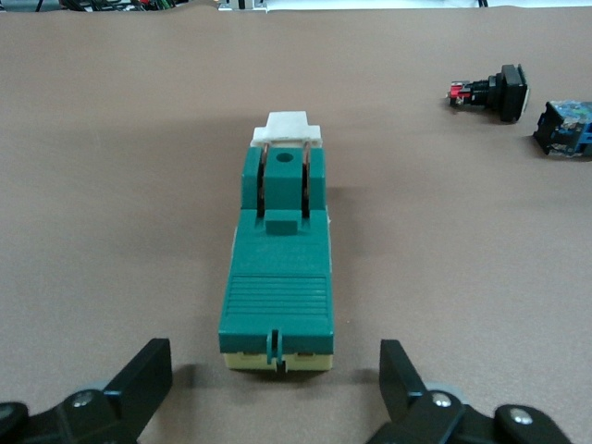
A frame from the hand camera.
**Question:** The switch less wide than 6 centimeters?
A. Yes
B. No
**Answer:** A

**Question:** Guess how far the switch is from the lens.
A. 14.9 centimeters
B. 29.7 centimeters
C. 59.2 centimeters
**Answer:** A

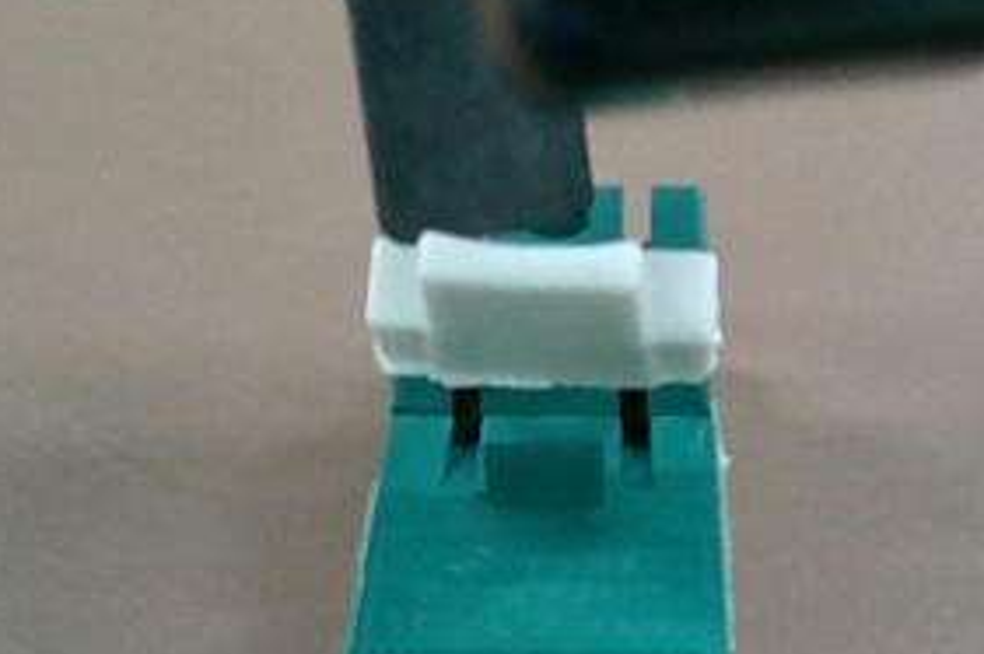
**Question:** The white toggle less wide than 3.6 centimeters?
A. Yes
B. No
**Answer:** A

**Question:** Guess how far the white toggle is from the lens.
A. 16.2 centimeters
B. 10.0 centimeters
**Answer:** A

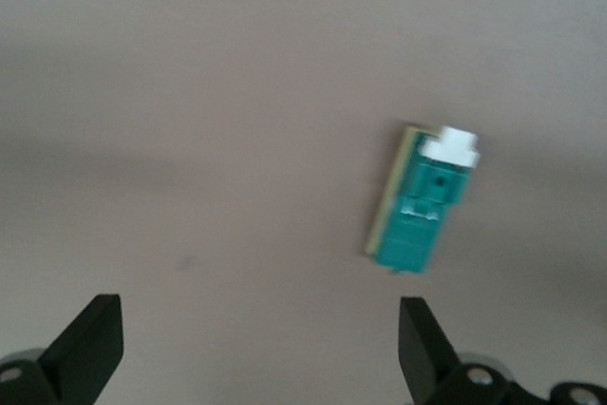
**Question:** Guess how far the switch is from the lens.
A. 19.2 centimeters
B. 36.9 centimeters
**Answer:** B

